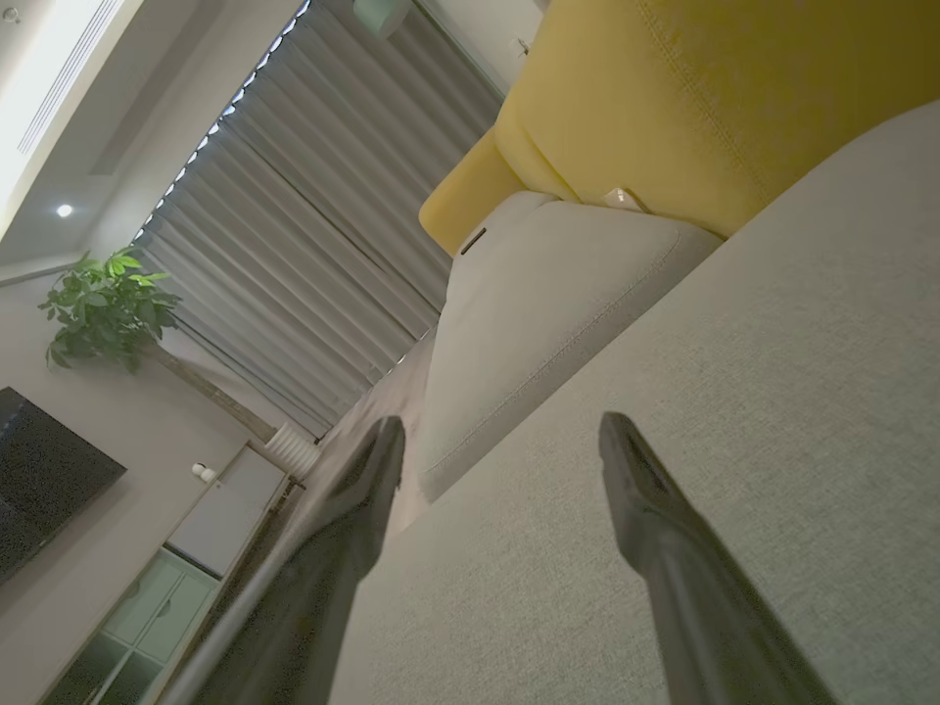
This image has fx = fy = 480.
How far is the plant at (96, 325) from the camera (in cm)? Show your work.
Actual size ~ 74.7 cm
Opposite edges: (61, 365), (142, 274)
Size in the image = sqrt((142 - 61)**2 + (365 - 274)**2) = 122 px
Distance = focal length * actual size / size in the image = 480 * 74.7 / 122 = 293.9 cm
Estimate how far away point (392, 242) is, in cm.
375.0
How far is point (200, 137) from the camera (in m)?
3.276
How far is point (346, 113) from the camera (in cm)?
339.2
